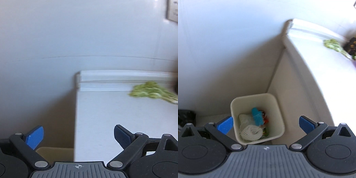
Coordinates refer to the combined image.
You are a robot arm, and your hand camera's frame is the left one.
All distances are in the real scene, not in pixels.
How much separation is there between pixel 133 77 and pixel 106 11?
0.683ft

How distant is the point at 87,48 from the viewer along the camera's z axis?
0.337m

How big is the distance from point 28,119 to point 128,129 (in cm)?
44.2

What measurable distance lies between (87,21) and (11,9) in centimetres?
21.5

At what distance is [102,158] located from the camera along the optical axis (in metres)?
0.214

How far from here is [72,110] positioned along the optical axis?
488mm

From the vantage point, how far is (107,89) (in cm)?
38.1

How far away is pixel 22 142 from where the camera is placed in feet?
0.227

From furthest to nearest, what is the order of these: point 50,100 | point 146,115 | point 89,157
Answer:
point 50,100 → point 146,115 → point 89,157

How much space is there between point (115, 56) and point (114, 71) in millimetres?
45

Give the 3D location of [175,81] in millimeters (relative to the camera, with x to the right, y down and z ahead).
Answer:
(319, -32, 390)

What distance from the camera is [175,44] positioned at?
1.047ft

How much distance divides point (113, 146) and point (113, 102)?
0.130 m

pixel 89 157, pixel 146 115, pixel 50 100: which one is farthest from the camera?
pixel 50 100

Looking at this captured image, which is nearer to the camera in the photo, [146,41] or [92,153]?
[92,153]

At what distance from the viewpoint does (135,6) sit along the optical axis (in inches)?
10.26

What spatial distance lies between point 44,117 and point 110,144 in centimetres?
35.5

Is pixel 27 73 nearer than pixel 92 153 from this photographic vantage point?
No

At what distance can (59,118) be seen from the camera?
1.679ft

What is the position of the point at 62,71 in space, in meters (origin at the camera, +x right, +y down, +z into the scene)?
(-0.081, -0.055, 0.379)

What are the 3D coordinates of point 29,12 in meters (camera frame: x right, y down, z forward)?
(-0.153, -0.207, 0.264)

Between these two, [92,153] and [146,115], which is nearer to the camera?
[92,153]

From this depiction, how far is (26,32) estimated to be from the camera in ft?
0.978
